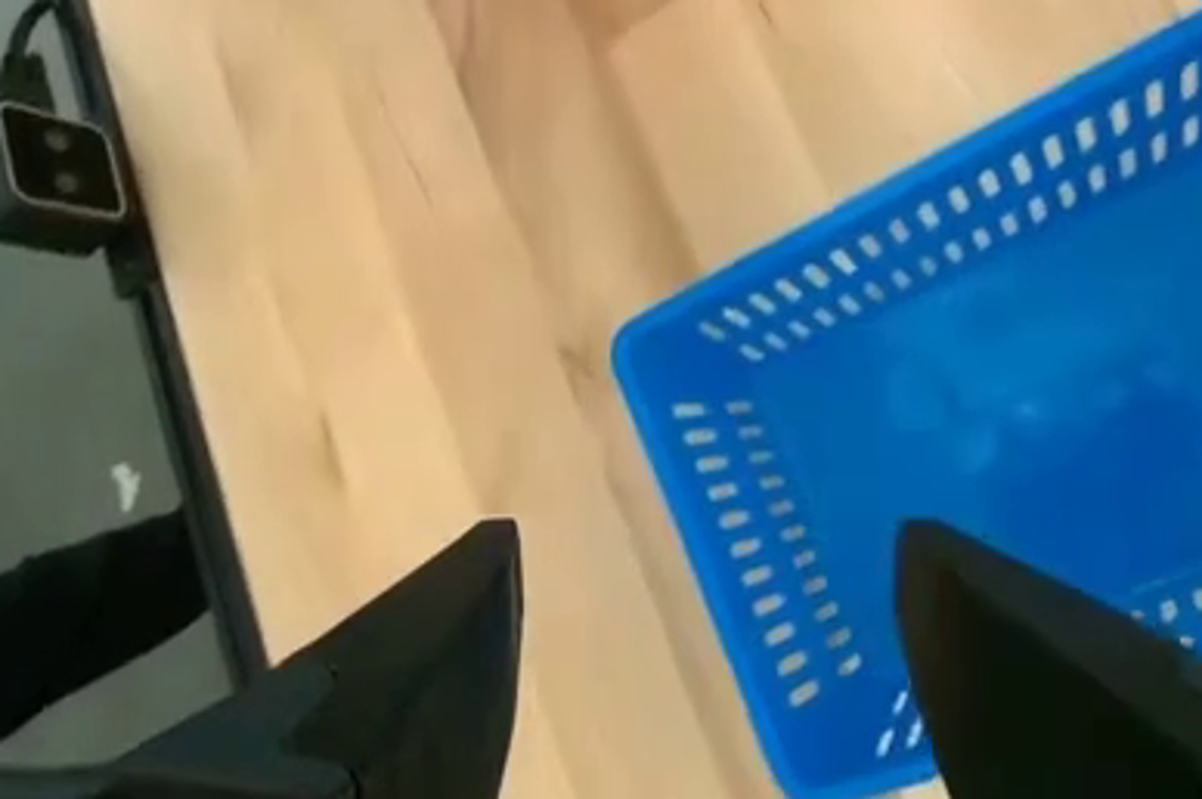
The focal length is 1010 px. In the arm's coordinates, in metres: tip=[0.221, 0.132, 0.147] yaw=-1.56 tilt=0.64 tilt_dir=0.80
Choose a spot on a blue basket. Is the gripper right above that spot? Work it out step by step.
Blue basket: pixel (1147, 348)
Where the gripper would land: (972, 503)
Error right in the image ~ 0.040 m
Error up in the image ~ 0.037 m
Image right, in the arm's axes = (cos(yaw), sin(yaw)) = (cos(-1.56), sin(-1.56)) = (0.011, -1.000)
Image up, in the arm's axes = (-sin(yaw), cos(yaw)) = (1.000, 0.011)
Move = error right * image right + error up * image up = 0.040 * (0.011, -1.000) + 0.037 * (1.000, 0.011) = (0.037, -0.040) m
New position = tip + move = (0.221, 0.132) + (0.037, -0.040) = (0.258, 0.092) m
Length of the move = sqrt(0.037**2 + (-0.040)**2) = 0.054 m
Lined up (within 0.02 m)? 0.054 >= 0.02, so no
